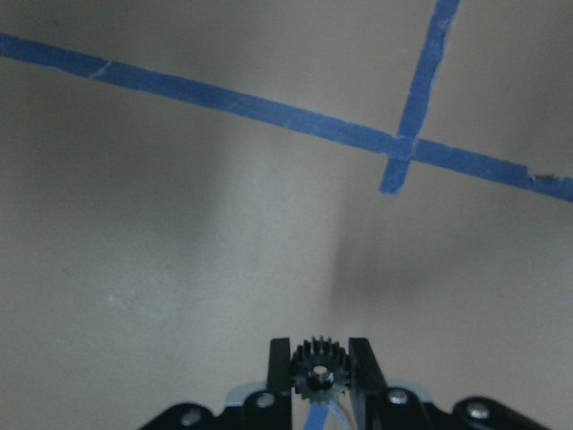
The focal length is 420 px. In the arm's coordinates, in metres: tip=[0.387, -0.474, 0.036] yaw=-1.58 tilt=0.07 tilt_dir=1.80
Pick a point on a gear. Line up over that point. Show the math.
Gear: pixel (320, 375)
Spot straight below the gripper: (318, 365)
Offset right in the picture ≈ 0.000 m
Offset up in the picture ≈ 0.000 m
Picture right, in the arm's axes = (cos(yaw), sin(yaw)) = (cos(-1.58), sin(-1.58)) = (-0.009, -1.000)
Picture up, in the arm's axes = (-sin(yaw), cos(yaw)) = (1.000, -0.009)
Move = offset right × picture right + offset up × picture up = 0.000 × (-0.009, -1.000) + 0.000 × (1.000, -0.009) = (0.000, 0.000) m
Target = tip + move = (0.387, -0.474) + (0.000, 0.000) = (0.387, -0.474) m
Length of the move = √(0.000² + 0.000²) = 0.000 m
Lined up already (within 0.02 m)? 0.000 < 0.02, so yes
